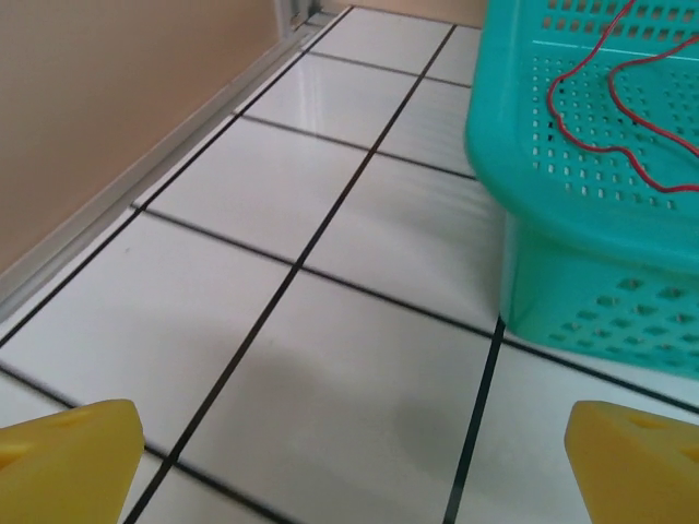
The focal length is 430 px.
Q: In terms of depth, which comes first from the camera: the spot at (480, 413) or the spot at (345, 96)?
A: the spot at (480, 413)
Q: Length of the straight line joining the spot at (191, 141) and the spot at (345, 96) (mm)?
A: approx. 115 mm
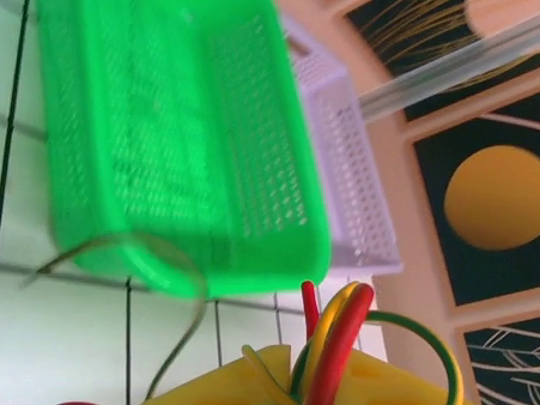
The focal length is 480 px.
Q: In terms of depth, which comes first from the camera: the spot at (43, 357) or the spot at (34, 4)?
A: the spot at (43, 357)
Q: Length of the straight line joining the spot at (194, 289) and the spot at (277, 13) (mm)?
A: approx. 367 mm
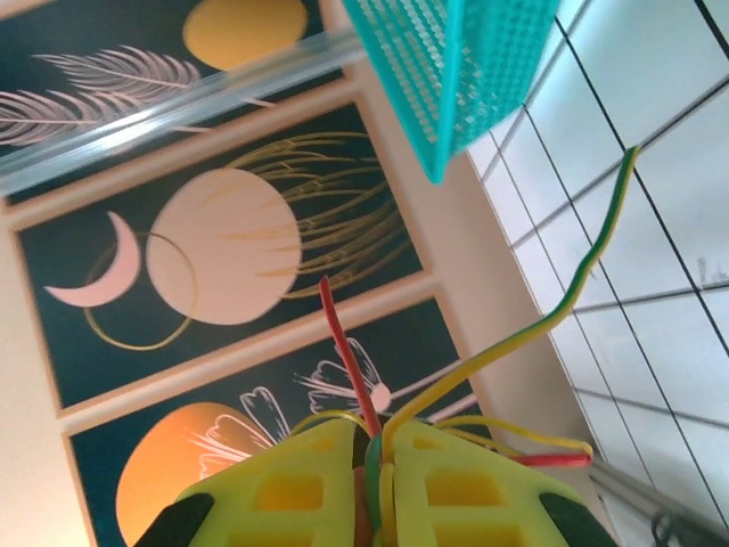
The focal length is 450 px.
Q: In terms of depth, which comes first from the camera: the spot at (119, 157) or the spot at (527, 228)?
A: the spot at (527, 228)
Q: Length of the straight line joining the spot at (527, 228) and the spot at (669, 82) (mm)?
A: approx. 284 mm
